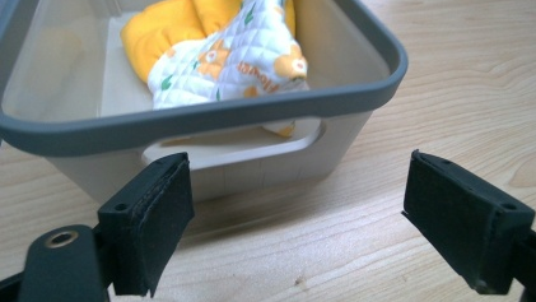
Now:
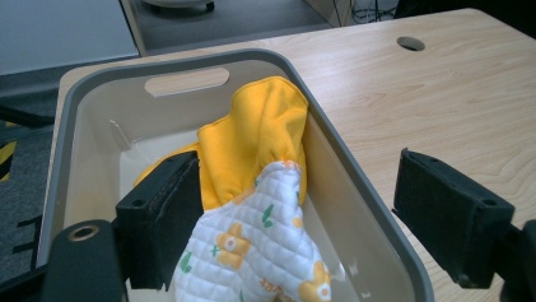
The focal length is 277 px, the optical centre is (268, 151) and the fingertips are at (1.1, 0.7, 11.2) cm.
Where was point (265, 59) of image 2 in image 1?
out of view
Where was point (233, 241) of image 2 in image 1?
[214, 53]
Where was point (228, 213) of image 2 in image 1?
[212, 39]
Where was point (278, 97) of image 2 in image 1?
out of view
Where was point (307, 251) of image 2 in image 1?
[285, 32]
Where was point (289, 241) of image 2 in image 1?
[268, 22]
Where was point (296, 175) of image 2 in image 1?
out of view
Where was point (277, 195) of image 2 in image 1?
out of view
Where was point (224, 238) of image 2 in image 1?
[206, 54]
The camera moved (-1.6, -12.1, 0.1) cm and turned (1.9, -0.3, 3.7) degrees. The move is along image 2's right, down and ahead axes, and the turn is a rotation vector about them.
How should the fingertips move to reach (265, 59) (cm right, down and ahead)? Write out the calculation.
Same point in image 1: out of view, so can't triangulate
Estimated depth ≈ 28.1 cm
Right of the camera = (x - centre x) * depth / focal length = (265 - 268) * 28.1 / 277 = -0.3 cm
Down from the camera = (y - centre y) * depth / focal length = (59 - 151) * 28.1 / 277 = -9.3 cm
Offset = (right, down, depth) - fingertips = (-0.3, -9.3, 28.1) - (1.1, 0.7, 11.2) = (-1.4, -10.0, 16.9) cm
If I closed now, would that point be between the fingertips? no
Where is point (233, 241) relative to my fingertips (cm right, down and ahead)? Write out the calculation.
Same point in image 1: (214, 53)
Lens distortion: small
Without the rotation = (214, 53) rotated by (-1.9, 0.3, -3.7) degrees = (210, 67)
Parallax in y = 67 - 241 = -174 px
Pixels from centre = 67 - 151 = -84 px
Depth = (focal length * move down - pixels from centre * move ahead) / parallax = (277 * (-12.1) - (-84) * 0.1) / (-174) = (-3351.7 - (-8.4)) / (-174) = -3343.3 / (-174) = 19.2 cm
Right of the camera = (x - centre x) * depth / focal length = (233 - 268) * 19.2 / 277 = -2.4 cm
Down from the camera = (y - centre y) * depth / focal length = (241 - 151) * 19.2 / 277 = 6.2 cm
Offset = (right, down, depth) - fingertips = (-2.4, 6.2, 19.2) - (1.1, 0.7, 11.2) = (-3.5, 5.5, 8.0) cm
If I closed now, would that point be between the fingertips? no
